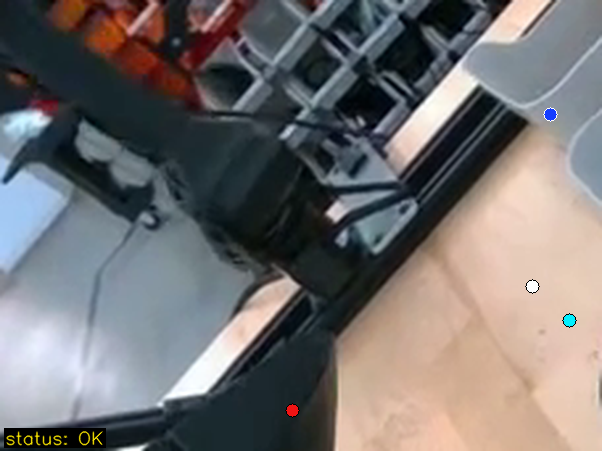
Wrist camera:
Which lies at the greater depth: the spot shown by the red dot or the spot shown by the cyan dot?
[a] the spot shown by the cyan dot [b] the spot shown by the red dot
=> [a]
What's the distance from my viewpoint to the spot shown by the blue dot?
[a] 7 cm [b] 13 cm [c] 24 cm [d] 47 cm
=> [d]
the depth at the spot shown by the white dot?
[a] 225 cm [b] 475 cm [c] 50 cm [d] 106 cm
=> [c]
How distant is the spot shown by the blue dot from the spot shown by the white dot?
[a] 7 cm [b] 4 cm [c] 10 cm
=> [c]
